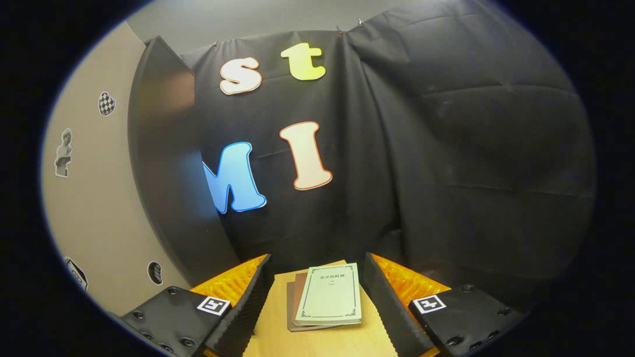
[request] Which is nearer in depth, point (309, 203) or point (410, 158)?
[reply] point (410, 158)
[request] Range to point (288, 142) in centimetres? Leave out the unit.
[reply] 76.4
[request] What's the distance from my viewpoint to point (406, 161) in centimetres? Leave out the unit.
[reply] 66.3
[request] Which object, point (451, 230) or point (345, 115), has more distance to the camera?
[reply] point (345, 115)
